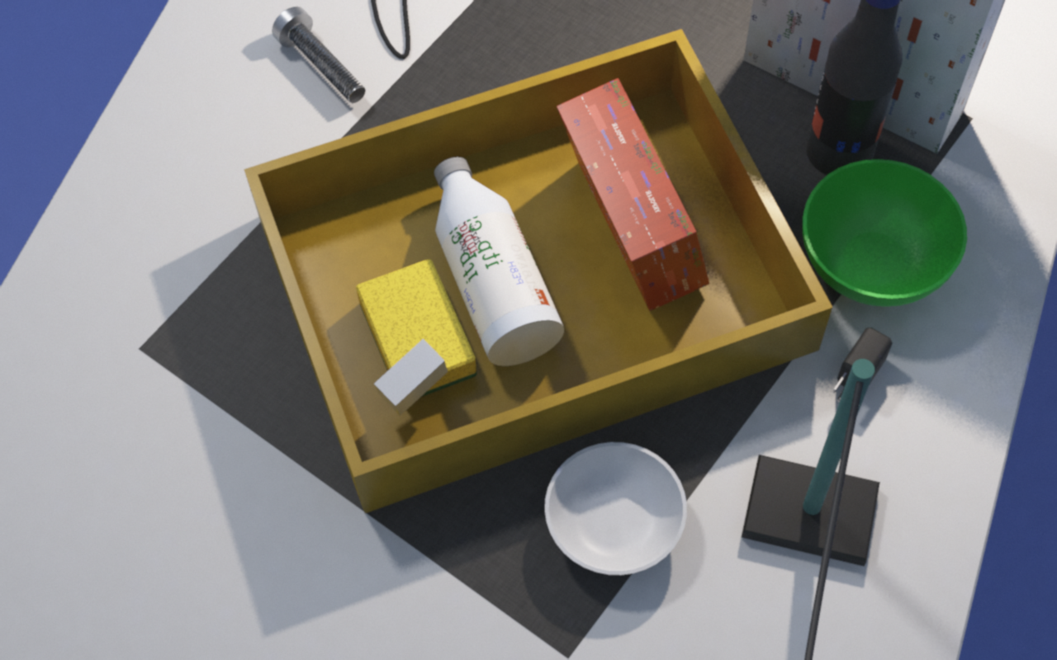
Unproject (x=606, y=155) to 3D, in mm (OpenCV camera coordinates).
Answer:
(64, -143, 1303)

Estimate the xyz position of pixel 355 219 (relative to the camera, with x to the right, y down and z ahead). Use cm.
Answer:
(-15.2, -9.7, 139.6)

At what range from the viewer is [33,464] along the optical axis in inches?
51.03

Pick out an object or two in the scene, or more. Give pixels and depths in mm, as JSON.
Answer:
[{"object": "bottle", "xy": [494, 269], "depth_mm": 1294}, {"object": "block", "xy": [411, 377], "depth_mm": 1253}]

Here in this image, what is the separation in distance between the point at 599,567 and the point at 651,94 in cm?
46.1

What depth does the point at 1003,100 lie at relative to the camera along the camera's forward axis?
1.447 metres

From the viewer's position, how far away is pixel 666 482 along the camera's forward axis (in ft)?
4.120

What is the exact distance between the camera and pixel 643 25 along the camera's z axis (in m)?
1.495

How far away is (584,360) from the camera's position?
1.328m

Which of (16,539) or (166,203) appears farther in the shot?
(166,203)

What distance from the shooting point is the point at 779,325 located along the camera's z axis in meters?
1.258

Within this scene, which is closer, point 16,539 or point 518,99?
point 16,539

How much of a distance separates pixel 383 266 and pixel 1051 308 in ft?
3.731

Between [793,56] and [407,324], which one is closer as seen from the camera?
[407,324]

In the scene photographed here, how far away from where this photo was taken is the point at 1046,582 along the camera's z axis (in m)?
1.970

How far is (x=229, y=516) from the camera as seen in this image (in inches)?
50.05

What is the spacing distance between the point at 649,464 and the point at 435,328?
20.8 cm

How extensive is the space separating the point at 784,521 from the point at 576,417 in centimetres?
18.2
